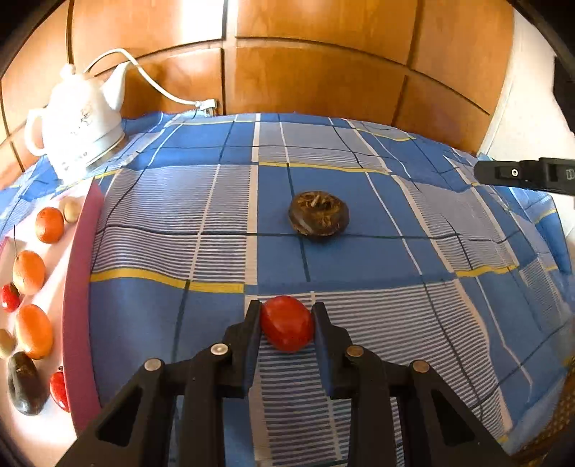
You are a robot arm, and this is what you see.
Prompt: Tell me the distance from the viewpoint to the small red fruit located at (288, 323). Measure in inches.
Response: Around 4.0 inches

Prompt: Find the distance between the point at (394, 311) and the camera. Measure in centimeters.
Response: Around 13.2 centimeters

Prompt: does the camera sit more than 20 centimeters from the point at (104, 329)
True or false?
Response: False

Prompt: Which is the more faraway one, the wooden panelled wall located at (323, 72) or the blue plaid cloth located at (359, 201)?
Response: The wooden panelled wall

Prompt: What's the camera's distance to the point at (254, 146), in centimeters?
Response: Around 26.1 centimeters

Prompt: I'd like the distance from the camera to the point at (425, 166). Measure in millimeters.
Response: Around 293 millimeters

